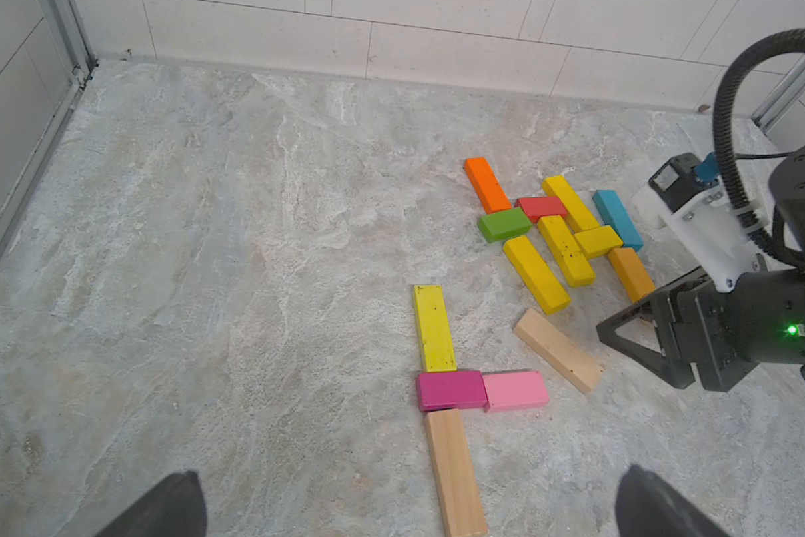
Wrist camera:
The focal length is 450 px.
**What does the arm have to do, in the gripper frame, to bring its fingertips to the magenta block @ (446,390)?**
2.9 centimeters right / 20.2 centimeters down / 22.7 centimeters forward

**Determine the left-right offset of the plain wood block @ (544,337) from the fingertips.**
12.9 centimeters right

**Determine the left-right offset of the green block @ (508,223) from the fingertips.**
11.0 centimeters right

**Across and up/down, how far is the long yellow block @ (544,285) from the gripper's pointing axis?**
13.9 centimeters right / 17.2 centimeters down

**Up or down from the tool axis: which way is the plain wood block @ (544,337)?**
down

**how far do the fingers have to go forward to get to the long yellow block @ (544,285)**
33.7 centimeters

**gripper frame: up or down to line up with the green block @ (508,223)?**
down

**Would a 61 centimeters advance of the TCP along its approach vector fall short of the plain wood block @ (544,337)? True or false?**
false

